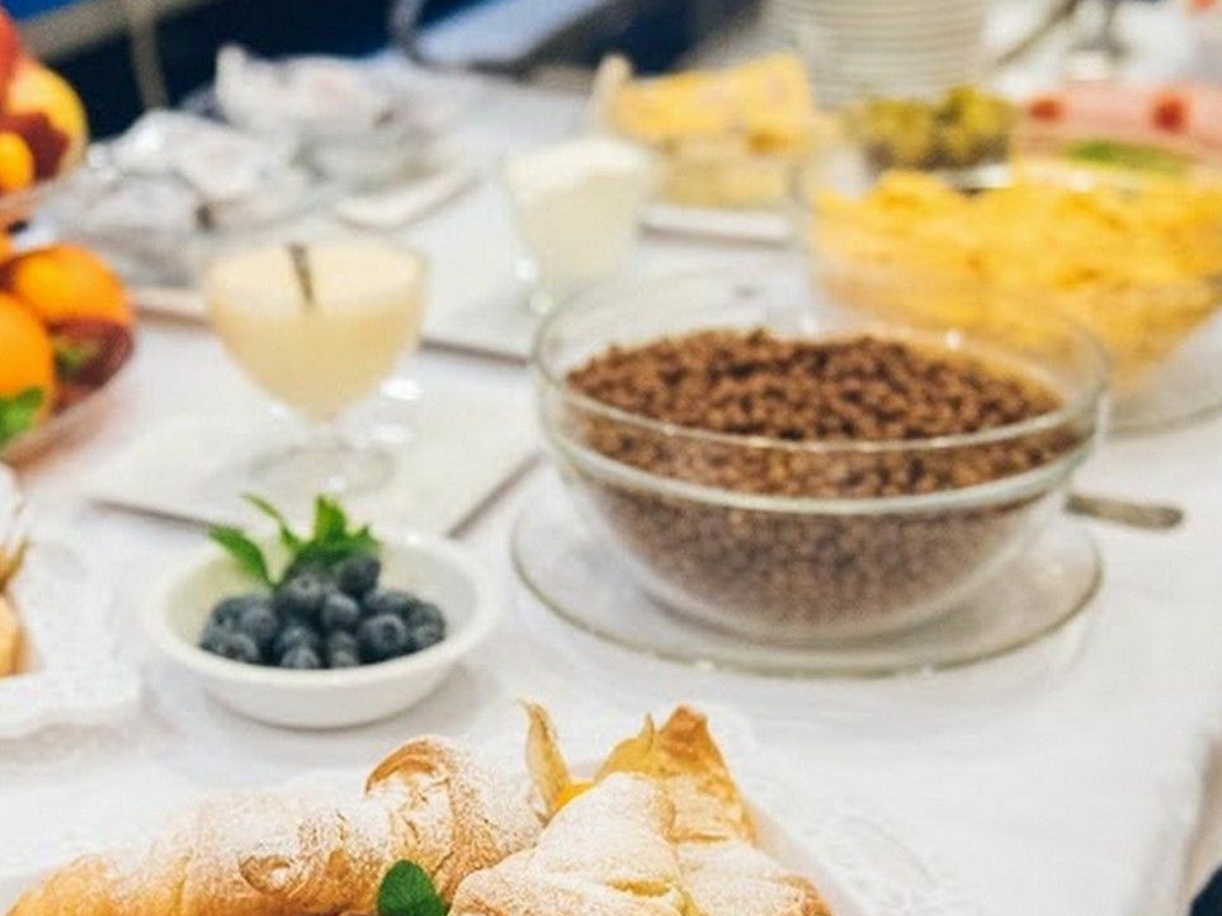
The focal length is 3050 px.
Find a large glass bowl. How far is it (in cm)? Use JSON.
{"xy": [810, 491], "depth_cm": 101.3}
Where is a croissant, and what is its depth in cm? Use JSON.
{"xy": [277, 859], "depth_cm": 81.8}
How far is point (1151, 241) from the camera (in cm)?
124.8
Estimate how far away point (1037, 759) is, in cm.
98.0
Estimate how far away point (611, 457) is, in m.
1.049
